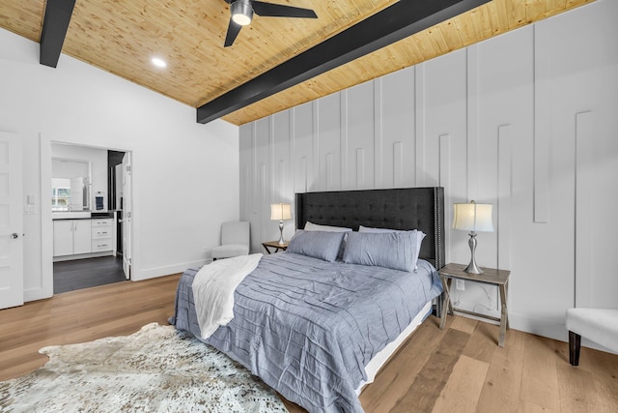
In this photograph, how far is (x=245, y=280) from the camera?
7.50ft

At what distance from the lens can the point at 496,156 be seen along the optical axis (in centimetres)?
270

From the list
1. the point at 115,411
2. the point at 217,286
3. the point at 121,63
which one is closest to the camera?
the point at 115,411

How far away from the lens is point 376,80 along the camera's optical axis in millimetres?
3514

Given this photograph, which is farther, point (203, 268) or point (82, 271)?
point (82, 271)

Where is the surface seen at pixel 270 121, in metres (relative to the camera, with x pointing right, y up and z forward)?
(-0.69, 1.54, 4.91)

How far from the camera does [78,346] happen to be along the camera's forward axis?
7.70 ft

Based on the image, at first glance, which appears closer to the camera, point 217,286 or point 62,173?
point 217,286

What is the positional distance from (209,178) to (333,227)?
2901 mm

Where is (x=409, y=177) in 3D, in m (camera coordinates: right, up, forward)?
(1.22, 0.35, 3.26)

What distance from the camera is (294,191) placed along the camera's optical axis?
4.57 meters

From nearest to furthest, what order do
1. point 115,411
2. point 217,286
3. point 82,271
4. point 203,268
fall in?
point 115,411 → point 217,286 → point 203,268 → point 82,271

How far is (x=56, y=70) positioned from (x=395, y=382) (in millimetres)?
5389

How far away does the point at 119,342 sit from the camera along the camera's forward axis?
94.6 inches

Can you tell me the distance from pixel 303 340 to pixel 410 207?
2.13 m

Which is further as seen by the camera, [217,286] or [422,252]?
[422,252]

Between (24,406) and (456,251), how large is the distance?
12.1 feet

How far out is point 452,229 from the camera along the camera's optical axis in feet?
9.80

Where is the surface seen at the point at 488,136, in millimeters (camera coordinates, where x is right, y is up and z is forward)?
(1819, 706, 2746)

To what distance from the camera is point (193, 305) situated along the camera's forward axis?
238 centimetres

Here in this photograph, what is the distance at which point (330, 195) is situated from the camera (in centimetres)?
390

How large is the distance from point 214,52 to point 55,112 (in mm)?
2371

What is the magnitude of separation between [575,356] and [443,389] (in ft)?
3.76
